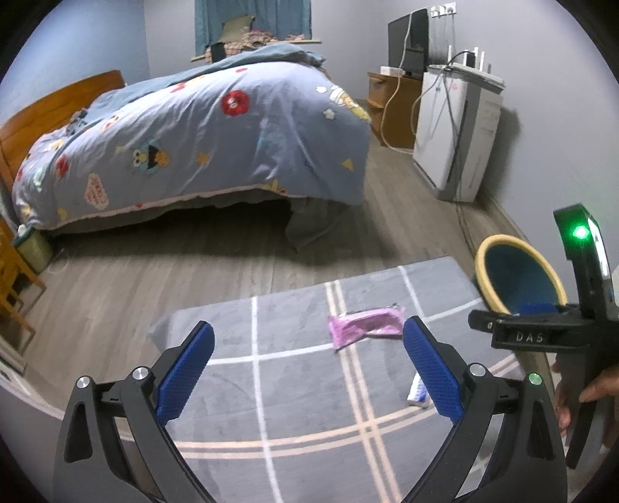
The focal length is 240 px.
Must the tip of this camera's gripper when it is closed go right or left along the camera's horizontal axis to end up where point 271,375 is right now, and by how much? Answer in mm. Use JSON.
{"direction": "left", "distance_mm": 50}

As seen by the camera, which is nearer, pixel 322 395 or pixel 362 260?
pixel 322 395

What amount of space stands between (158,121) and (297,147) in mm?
439

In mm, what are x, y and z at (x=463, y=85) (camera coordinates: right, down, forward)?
(589, -650, 590)

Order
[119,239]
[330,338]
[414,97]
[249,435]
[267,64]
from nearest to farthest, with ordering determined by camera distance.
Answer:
1. [249,435]
2. [330,338]
3. [267,64]
4. [119,239]
5. [414,97]

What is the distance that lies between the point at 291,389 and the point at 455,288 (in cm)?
31.0

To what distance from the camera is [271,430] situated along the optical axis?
0.749ft

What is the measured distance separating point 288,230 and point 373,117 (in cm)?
128.7

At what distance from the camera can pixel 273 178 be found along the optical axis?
23.24 inches

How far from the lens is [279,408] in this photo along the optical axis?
25.0cm

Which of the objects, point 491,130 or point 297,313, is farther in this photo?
point 491,130

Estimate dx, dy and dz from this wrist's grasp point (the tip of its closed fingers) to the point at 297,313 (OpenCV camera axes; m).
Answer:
(-0.018, 0.050, 0.215)

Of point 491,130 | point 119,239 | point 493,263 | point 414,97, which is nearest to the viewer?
point 493,263

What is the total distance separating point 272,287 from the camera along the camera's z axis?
66.7cm

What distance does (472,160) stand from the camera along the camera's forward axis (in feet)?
2.67

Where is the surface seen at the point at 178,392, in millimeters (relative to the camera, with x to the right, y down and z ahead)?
(-49, 50, 67)

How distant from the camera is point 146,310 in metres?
0.60

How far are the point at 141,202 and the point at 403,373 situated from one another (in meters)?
0.88

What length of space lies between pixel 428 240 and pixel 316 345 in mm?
660

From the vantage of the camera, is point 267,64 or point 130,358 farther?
point 267,64

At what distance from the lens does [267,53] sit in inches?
21.49

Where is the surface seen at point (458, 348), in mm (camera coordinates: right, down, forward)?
(220, 138, 285)

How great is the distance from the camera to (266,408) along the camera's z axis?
0.816 feet

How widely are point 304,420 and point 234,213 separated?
2.715 feet

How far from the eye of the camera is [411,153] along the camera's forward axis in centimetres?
136.6

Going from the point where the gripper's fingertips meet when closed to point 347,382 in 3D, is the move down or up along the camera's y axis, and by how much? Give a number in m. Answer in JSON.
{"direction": "down", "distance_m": 0.127}

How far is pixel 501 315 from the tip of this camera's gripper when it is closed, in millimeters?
157
